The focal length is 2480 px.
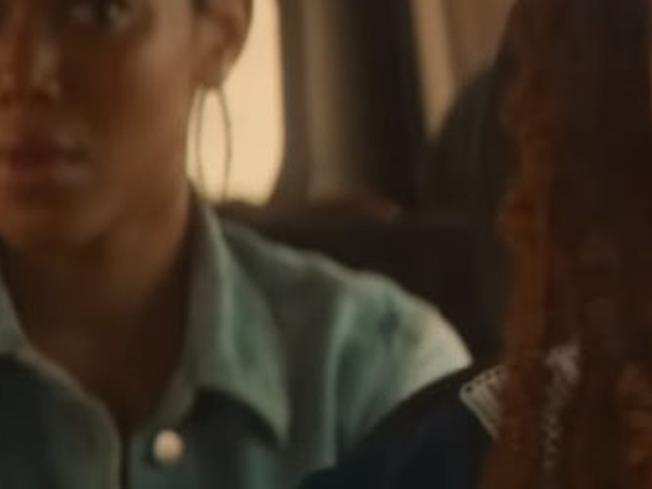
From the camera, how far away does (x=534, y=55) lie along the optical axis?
1.03m

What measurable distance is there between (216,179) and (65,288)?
0.08 meters

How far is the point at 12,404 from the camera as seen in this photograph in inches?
43.5

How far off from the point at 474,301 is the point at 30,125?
20 cm

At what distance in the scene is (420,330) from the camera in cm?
109

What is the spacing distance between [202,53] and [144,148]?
0.05m

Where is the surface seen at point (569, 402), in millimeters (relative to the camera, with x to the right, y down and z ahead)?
(100, 66, 1023)

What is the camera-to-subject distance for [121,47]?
3.52 feet

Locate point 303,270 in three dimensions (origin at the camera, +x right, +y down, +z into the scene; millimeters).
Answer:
(-10, 12, 1113)

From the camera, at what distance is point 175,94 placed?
3.54 feet

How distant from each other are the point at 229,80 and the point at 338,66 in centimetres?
5

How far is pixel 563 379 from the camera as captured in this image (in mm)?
1030

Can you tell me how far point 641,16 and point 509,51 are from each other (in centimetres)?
8

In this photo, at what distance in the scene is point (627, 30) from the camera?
992 millimetres

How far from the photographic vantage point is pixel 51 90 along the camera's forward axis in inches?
42.2

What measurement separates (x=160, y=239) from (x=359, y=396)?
0.11 meters

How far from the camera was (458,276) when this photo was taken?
1.08 meters

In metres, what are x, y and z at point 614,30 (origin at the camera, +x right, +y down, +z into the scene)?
(0.12, -0.09, 1.00)
